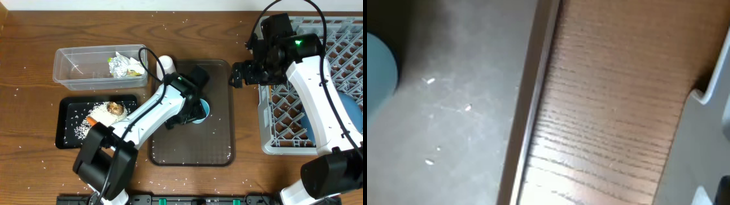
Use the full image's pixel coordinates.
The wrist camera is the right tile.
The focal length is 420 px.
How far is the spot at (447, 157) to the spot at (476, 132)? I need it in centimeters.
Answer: about 3.3 centimeters
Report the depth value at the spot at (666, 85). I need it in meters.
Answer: about 0.280 meters
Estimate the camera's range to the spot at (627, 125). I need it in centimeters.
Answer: about 29.3 centimeters
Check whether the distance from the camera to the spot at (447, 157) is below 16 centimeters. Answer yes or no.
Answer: no
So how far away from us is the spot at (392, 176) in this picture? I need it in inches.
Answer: about 12.8 inches
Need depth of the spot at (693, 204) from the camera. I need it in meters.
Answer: about 0.241 meters
